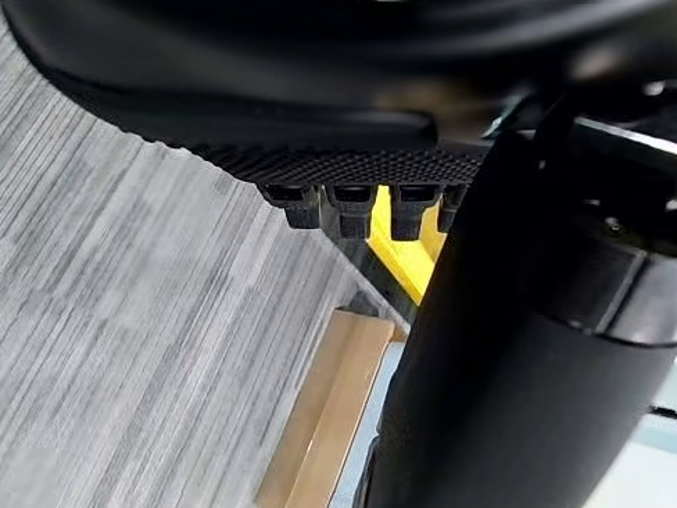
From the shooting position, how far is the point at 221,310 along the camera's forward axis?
32.12 inches

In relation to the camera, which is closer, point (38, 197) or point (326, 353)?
point (38, 197)

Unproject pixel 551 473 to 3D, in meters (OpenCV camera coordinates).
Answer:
(0.032, 0.033, 0.060)

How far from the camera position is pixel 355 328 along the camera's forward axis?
1012 millimetres

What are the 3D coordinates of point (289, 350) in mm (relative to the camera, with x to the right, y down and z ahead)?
(-110, 223, 979)

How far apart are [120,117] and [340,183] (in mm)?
55

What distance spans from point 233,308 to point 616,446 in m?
0.82

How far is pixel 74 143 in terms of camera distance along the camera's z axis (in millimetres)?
597

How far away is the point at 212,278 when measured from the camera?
79.4 centimetres

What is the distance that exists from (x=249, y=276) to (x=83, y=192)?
0.32 metres

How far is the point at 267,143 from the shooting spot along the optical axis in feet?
0.23

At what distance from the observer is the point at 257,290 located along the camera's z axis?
2.892 feet

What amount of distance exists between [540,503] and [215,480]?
921 mm

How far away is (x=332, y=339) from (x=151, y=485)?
450 millimetres

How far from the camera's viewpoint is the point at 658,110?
47 mm

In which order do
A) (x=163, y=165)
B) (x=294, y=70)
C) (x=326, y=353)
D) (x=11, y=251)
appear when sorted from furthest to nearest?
(x=326, y=353) → (x=163, y=165) → (x=11, y=251) → (x=294, y=70)

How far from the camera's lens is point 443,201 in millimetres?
141

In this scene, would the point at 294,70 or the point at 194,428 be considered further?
the point at 194,428

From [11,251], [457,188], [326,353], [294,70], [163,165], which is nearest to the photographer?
[294,70]

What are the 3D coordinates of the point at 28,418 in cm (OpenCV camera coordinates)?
(-39.6, 21.3, 58.6)

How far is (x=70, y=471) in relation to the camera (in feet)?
2.08

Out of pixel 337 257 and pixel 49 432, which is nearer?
pixel 49 432

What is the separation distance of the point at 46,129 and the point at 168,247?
0.22 metres
